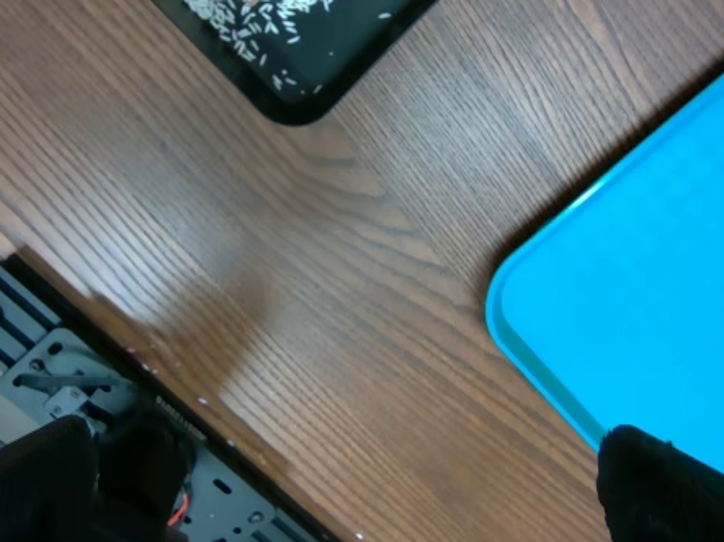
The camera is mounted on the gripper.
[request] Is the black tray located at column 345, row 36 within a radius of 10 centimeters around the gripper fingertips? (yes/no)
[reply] no
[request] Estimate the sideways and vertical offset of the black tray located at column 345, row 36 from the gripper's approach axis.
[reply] left by 0.3 centimeters, up by 5.4 centimeters
